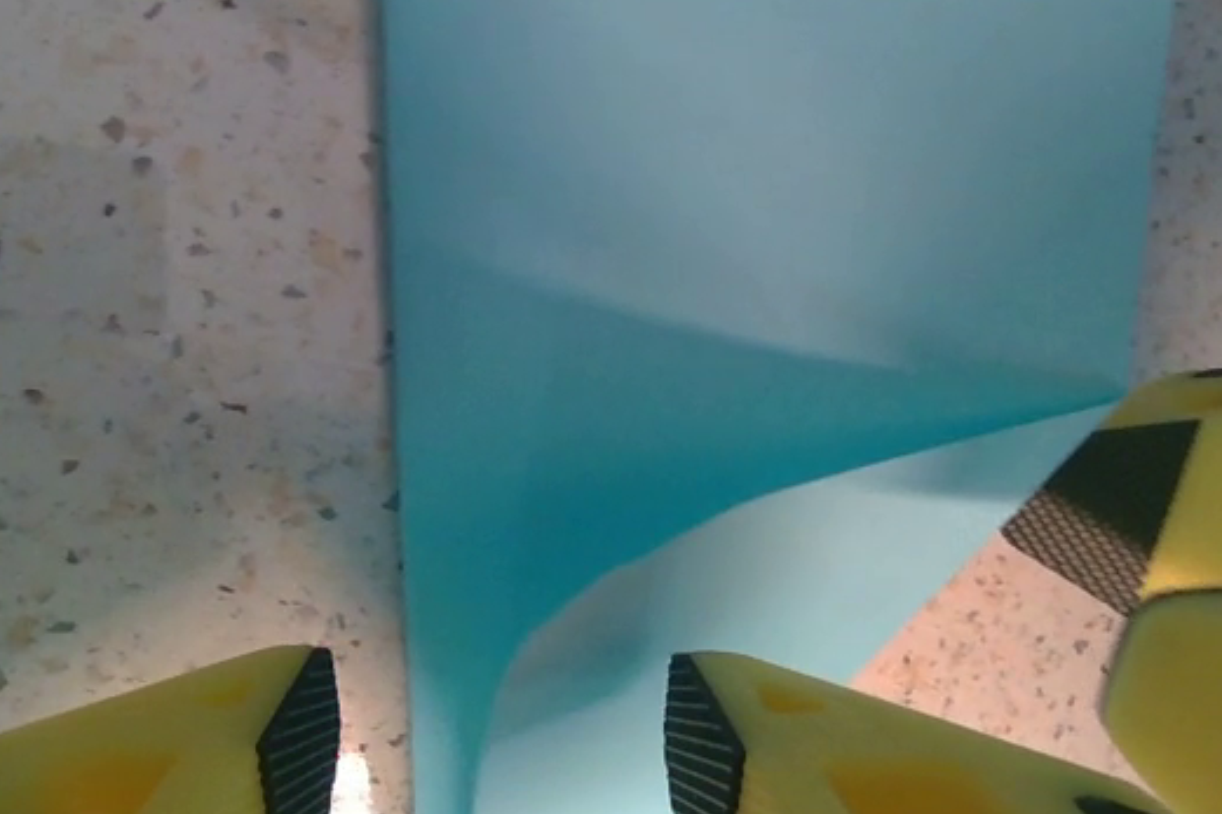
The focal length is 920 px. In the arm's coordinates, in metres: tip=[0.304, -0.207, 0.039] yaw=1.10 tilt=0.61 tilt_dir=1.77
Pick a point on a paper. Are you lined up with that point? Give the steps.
Paper: pixel (749, 148)
Spot straight below the gripper: (396, 600)
Error right in the image ≈ 0.053 m
Error up in the image ≈ 0.061 m
Image right, in the arm's axes = (cos(yaw), sin(yaw)) = (cos(1.10), sin(1.10)) = (0.454, 0.891)
Image up, in the arm's axes = (-sin(yaw), cos(yaw)) = (-0.891, 0.454)
Move = error right × image right + error up × image up = 0.053 × (0.454, 0.891) + 0.061 × (-0.891, 0.454) = (-0.030, 0.075) m
Goal = tip + move = (0.304, -0.207) + (-0.030, 0.075) = (0.274, -0.132) m
Length of the move = √((-0.030)² + 0.075²) = 0.081 m
Lined up (within 0.02 m)? 0.081 ≥ 0.02, so no
